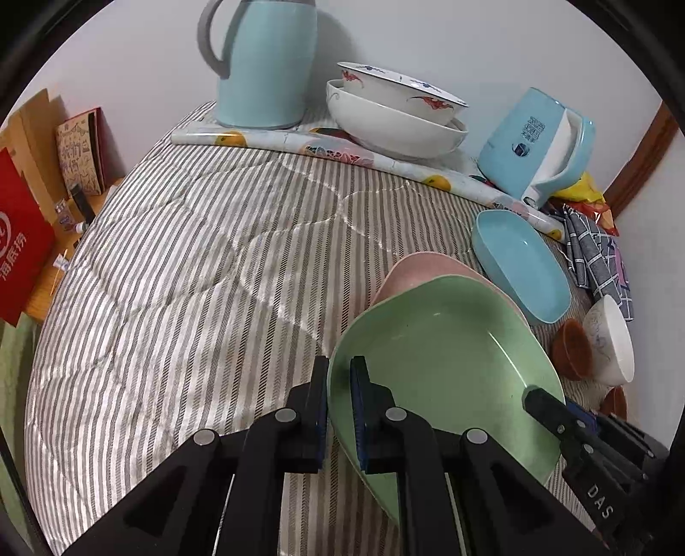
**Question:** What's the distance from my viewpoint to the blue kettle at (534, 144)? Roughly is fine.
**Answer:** Roughly 26 cm

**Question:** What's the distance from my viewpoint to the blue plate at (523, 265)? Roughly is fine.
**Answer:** Roughly 26 cm

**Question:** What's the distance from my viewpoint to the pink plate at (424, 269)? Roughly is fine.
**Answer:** Roughly 19 cm

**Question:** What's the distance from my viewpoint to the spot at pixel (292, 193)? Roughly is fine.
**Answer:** Roughly 23 cm

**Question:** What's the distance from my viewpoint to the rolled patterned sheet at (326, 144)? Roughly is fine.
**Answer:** Roughly 26 cm

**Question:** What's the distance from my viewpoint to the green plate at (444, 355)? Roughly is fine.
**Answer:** Roughly 16 cm

